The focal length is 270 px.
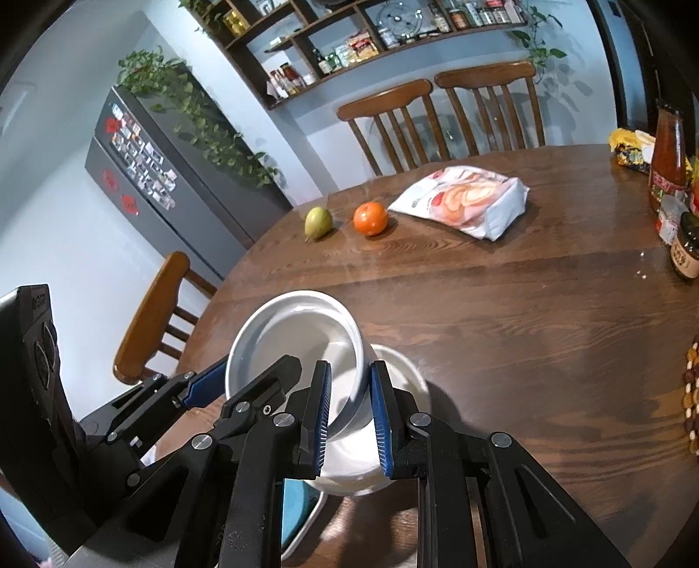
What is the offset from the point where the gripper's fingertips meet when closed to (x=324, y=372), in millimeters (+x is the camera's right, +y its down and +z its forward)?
(-11, -6, -21)

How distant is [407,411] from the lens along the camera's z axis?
8.8cm

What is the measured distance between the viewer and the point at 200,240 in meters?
1.36

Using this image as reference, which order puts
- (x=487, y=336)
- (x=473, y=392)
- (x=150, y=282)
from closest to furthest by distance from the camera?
(x=473, y=392), (x=487, y=336), (x=150, y=282)

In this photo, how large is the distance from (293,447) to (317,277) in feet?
1.34

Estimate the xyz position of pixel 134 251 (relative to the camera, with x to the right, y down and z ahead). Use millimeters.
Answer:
(-1493, -338, 1441)

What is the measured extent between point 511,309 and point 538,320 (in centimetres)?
3.5

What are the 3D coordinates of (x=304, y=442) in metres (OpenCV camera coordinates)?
(-0.013, 0.043, 0.072)

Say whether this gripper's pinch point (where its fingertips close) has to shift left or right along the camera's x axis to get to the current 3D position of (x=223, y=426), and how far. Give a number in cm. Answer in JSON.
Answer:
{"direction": "left", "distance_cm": 5.2}

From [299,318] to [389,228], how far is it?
13.74 inches

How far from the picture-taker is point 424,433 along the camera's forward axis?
7.4 cm

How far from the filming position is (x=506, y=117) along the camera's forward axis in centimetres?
81.1

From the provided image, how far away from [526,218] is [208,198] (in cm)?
129.5

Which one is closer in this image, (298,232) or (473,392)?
(473,392)

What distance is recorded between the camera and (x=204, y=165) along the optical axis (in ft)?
3.54

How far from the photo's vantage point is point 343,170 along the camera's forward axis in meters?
1.47

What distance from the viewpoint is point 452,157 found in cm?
116.3

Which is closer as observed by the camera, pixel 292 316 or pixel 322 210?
pixel 292 316

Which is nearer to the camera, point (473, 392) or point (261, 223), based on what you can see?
point (473, 392)

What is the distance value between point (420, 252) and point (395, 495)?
319mm

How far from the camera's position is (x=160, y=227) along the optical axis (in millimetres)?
1341

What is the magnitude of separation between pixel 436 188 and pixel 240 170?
118.6 centimetres

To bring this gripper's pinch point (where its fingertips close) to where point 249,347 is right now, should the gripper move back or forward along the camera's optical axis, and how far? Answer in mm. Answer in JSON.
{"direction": "forward", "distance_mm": 23}

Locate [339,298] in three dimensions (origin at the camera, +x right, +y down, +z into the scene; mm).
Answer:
(-11, -1, 408)

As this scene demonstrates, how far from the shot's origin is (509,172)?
0.40 m

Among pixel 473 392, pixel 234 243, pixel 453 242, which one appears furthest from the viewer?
pixel 234 243

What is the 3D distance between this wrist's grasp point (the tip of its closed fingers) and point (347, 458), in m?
0.14
